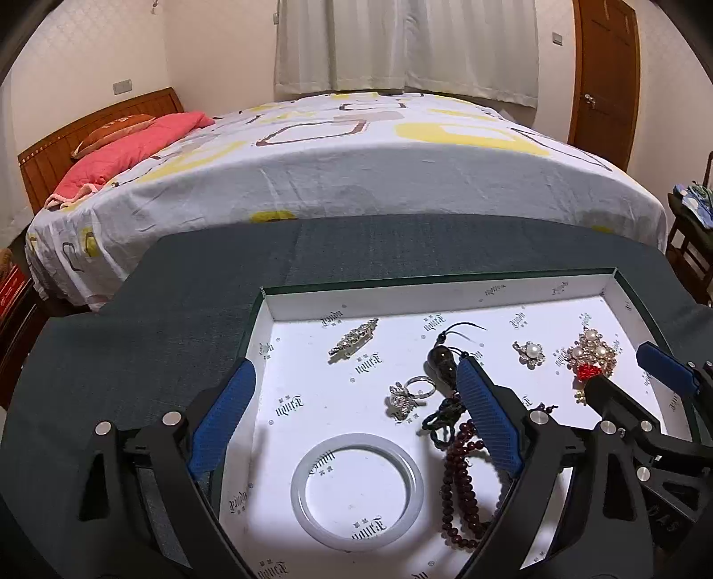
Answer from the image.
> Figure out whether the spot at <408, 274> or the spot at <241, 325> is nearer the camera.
The spot at <241, 325> is the nearer one.
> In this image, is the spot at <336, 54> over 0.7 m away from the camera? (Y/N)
Y.
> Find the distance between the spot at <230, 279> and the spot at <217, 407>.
That's roughly 0.217 m.
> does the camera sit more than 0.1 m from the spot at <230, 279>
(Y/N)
Y.
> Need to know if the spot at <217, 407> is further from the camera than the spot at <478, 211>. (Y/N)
N.
